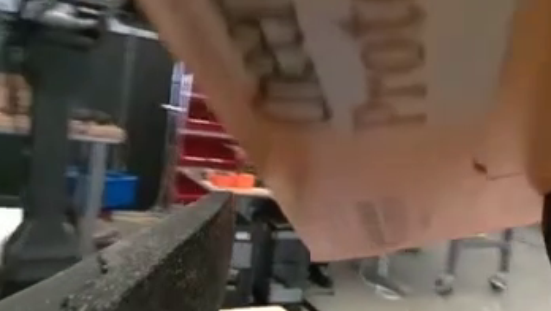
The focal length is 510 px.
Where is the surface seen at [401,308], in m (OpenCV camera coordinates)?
(0.776, 0.934, 3.130)

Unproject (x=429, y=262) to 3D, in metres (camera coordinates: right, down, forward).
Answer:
(1.278, 0.881, 4.170)

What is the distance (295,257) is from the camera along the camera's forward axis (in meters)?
2.925

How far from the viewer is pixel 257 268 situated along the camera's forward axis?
2.758m

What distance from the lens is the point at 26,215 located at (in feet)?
1.959

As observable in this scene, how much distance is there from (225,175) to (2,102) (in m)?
1.296

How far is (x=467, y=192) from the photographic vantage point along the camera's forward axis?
108 mm

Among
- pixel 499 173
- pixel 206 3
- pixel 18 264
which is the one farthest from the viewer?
pixel 18 264

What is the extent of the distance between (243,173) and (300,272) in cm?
78.5

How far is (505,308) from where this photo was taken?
10.711 ft

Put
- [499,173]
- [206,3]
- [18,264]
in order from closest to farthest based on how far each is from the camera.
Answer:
[206,3]
[499,173]
[18,264]

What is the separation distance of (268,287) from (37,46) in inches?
91.92

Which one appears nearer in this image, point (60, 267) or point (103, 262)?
point (103, 262)

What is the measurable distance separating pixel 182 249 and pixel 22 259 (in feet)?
1.836

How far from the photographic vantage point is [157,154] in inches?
157.95

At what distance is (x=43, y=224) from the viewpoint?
600 mm

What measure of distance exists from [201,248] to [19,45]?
0.566 meters

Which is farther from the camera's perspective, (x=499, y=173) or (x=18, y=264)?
(x=18, y=264)

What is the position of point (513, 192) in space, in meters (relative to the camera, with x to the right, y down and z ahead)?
(0.052, 0.008, 0.107)

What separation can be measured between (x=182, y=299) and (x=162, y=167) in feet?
13.203

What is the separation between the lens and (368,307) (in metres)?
3.120

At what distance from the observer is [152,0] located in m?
0.066
